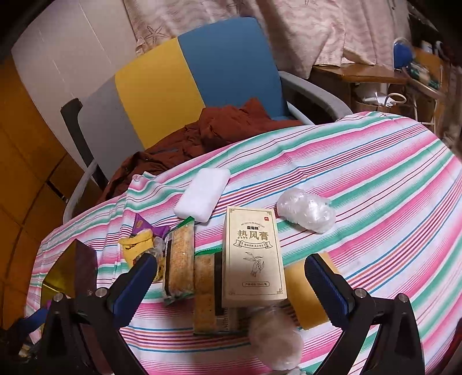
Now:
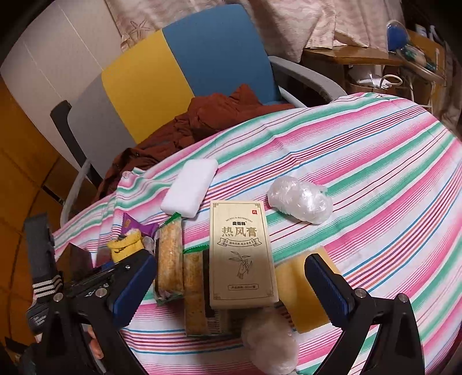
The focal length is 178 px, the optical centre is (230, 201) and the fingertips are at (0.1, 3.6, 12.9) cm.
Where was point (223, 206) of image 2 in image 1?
[238, 212]
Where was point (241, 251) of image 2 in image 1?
[255, 252]
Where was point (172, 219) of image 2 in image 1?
[186, 223]
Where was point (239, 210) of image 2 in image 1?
[253, 216]
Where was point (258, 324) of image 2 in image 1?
[264, 322]
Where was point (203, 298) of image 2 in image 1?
[213, 298]
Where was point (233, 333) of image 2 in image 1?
[241, 331]
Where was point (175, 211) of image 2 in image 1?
[189, 215]
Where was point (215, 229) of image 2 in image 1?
[231, 231]
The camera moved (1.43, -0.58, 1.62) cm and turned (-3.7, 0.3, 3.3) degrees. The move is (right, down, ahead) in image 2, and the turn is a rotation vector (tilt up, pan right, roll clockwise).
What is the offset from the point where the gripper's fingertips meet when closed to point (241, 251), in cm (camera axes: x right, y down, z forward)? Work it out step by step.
Match in image 1: (255, 252)
Lens distortion: small
Corrected for the turn = (255, 252) rotated by (3.7, -0.3, -3.3) degrees = (256, 238)
Disparity in x = 256 - 241 = 15 px
Pixels from centre = 256 - 230 = 26 px
Depth = (focal length * move right - pixels from centre * move ahead) / disparity = (178 * 1.43 - 26 * 1.62) / 15 = (254.54 - 42.12) / 15 = 212.42 / 15 = 14.2 cm
Right of the camera = (x - centre x) * depth / focal length = (241 - 230) * 14.2 / 178 = 0.9 cm
Down from the camera = (y - centre y) * depth / focal length = (251 - 201) * 14.2 / 178 = 4.0 cm
Offset = (right, down, depth) - fingertips = (0.9, 4.0, 14.2) - (0.1, 3.6, 12.9) = (0.8, 0.4, 1.3) cm
Between the fingers? maybe
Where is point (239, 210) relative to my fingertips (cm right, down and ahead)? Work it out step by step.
Match in image 1: (253, 216)
Lens distortion: small
Corrected for the turn = (253, 216) rotated by (3.7, -0.3, -3.3) degrees = (252, 203)
Disparity in x = 252 - 239 = 13 px
Pixels from centre = 252 - 230 = 22 px
Depth = (focal length * move right - pixels from centre * move ahead) / disparity = (178 * 1.43 - 22 * 1.62) / 13 = (254.54 - 35.64) / 13 = 218.9 / 13 = 16.8 cm
Right of the camera = (x - centre x) * depth / focal length = (239 - 230) * 16.8 / 178 = 0.8 cm
Down from the camera = (y - centre y) * depth / focal length = (210 - 201) * 16.8 / 178 = 0.8 cm
Offset = (right, down, depth) - fingertips = (0.8, 0.8, 16.8) - (0.1, 3.6, 12.9) = (0.7, -2.8, 3.9) cm
Between the fingers? no
